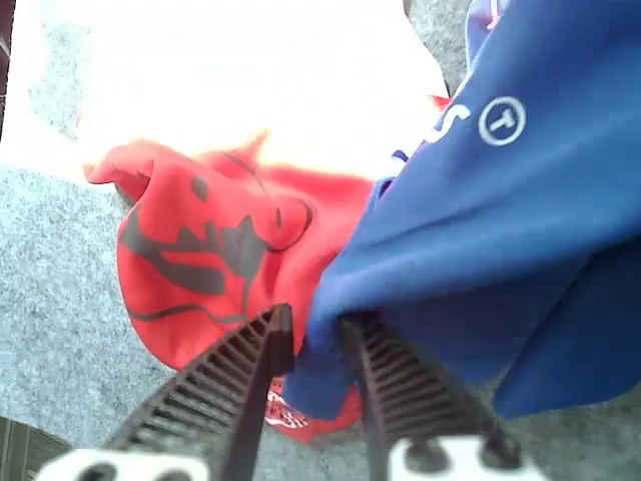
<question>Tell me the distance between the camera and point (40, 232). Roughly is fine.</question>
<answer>Approximately 312 millimeters.</answer>
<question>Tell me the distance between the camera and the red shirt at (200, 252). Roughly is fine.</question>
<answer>Approximately 189 millimeters.</answer>
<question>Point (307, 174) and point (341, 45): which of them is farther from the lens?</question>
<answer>Point (341, 45).</answer>
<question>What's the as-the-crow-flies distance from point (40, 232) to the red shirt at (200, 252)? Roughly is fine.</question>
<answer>Approximately 188 millimeters.</answer>
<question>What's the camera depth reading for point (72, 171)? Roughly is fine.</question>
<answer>Approximately 298 millimeters.</answer>
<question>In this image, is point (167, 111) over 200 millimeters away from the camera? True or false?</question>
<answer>True.</answer>
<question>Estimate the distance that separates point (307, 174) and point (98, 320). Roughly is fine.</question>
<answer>Approximately 203 millimeters.</answer>
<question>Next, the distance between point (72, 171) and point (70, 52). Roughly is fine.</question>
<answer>Approximately 77 millimeters.</answer>
